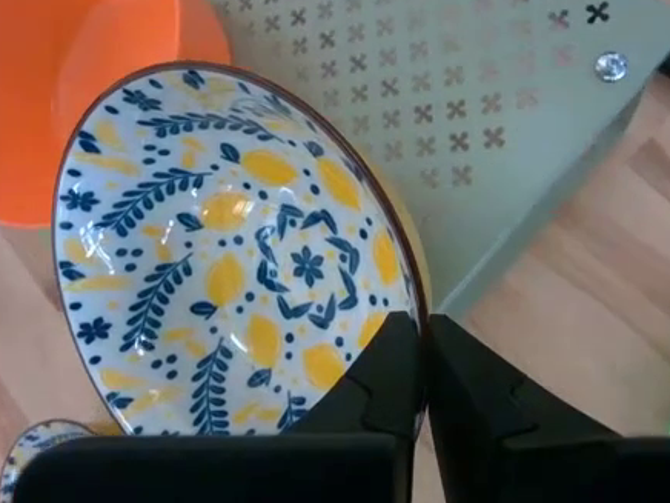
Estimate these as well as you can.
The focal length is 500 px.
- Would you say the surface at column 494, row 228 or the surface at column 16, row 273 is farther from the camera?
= surface at column 16, row 273
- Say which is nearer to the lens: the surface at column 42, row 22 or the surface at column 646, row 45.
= surface at column 646, row 45
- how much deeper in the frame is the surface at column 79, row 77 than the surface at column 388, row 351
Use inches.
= 5.6
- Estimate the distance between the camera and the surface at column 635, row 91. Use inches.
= 5.6
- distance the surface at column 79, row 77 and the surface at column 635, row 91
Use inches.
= 8.7
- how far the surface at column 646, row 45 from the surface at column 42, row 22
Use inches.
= 9.2
